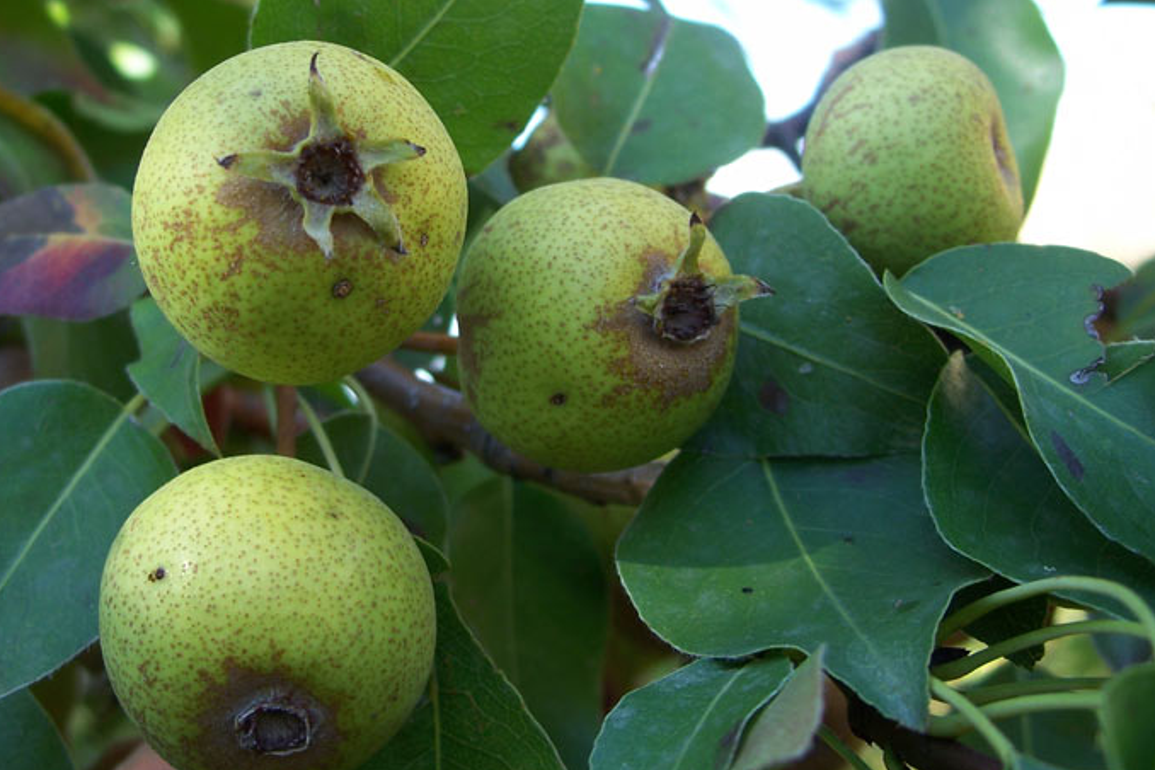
the green pear at column 298, row 213 width - 0.033 meters
the unripe pear at column 266, row 624 breadth - 0.034 meters
the green pear at column 298, row 213 camera depth - 0.168 meters
real distance the green pear at column 298, row 213 to the unripe pear at column 266, row 624 - 0.040 meters
nearest to cam (the unripe pear at column 266, row 624|the twig at column 493, row 448) - the unripe pear
